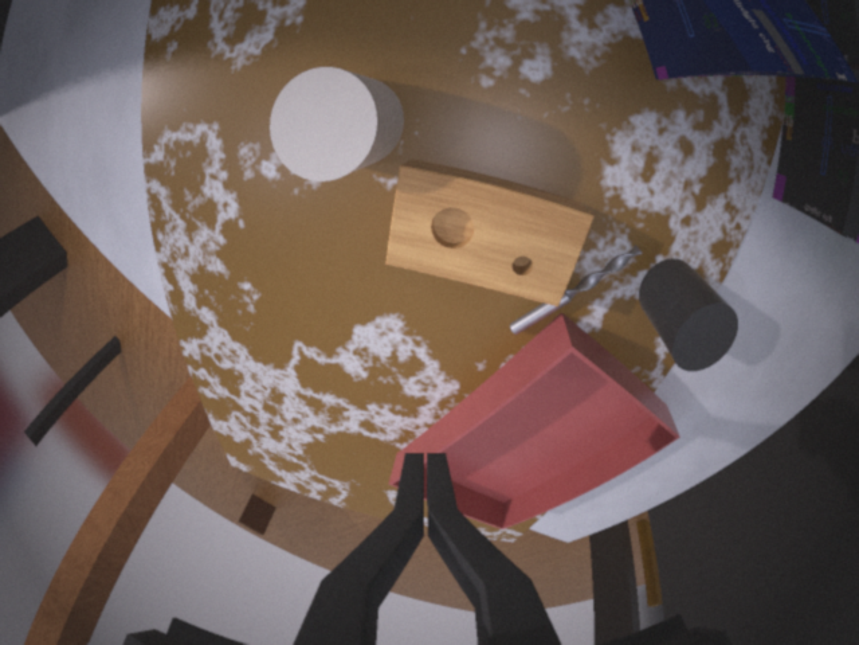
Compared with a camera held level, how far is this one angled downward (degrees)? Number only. 55
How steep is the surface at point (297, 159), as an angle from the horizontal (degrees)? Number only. 0
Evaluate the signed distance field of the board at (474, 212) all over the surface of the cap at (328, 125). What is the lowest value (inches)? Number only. 0.3
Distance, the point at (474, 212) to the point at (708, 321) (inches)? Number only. 3.4
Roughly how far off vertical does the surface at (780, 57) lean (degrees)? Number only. 60
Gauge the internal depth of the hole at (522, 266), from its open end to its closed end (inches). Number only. 0.3
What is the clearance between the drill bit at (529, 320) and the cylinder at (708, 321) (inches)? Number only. 0.4
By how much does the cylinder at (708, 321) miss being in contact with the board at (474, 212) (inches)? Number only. 1.5
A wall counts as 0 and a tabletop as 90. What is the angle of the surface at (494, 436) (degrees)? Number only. 90
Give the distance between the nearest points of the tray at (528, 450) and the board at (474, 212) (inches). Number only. 0.6
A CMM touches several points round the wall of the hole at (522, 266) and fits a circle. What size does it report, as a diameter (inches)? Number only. 0.3
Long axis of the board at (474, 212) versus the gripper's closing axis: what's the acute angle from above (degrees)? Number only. 10
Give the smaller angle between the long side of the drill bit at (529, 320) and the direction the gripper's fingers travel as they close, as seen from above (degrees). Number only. 43
